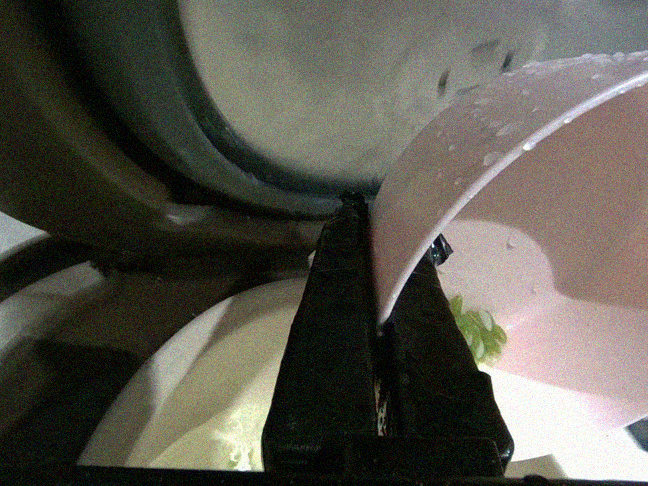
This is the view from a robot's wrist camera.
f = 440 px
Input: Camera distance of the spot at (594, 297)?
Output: 173 millimetres.
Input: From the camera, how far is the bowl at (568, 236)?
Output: 165 millimetres.
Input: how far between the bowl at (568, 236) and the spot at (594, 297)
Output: 30 millimetres.
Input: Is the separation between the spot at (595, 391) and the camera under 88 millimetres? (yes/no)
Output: No.
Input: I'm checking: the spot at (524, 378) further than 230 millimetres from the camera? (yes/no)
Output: No.
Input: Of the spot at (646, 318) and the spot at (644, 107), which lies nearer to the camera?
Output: The spot at (644, 107).
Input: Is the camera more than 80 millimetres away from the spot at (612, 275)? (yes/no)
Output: Yes.
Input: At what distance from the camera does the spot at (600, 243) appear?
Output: 166 millimetres.
